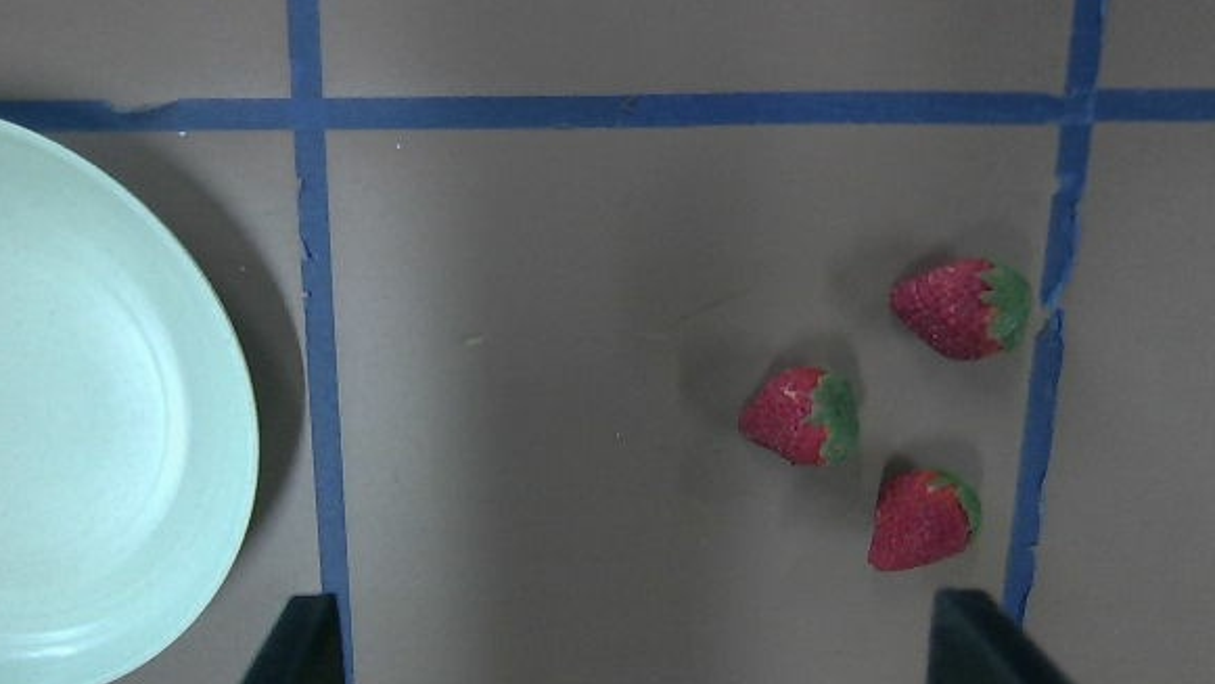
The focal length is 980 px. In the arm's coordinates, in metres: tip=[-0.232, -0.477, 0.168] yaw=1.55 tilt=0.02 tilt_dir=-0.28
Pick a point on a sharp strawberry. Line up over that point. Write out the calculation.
Sharp strawberry: at (929, 513)
Spot straight below the gripper: (610, 382)
Gap right in the image ≈ 0.098 m
Gap up in the image ≈ -0.037 m
Image right, in the arm's axes = (cos(yaw), sin(yaw)) = (cos(1.55), sin(1.55)) = (0.021, 1.000)
Image up, in the arm's axes = (-sin(yaw), cos(yaw)) = (-1.000, 0.021)
Move = gap right × image right + gap up × image up = 0.098 × (0.021, 1.000) + (-0.037) × (-1.000, 0.021) = (0.039, 0.097) m
New position = tip + move = (-0.232, -0.477) + (0.039, 0.097) = (-0.193, -0.380) m
Distance to move = √(0.039² + 0.097²) = 0.105 m
Already lined up (within 0.02 m)? 0.105 ≥ 0.02, so no
